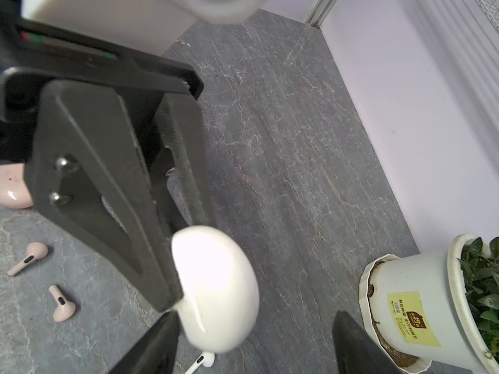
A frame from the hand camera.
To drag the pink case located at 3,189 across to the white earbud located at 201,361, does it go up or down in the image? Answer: down
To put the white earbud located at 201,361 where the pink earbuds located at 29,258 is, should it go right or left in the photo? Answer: left
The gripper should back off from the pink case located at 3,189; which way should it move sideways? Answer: right
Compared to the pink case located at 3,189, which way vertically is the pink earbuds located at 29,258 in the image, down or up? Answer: down
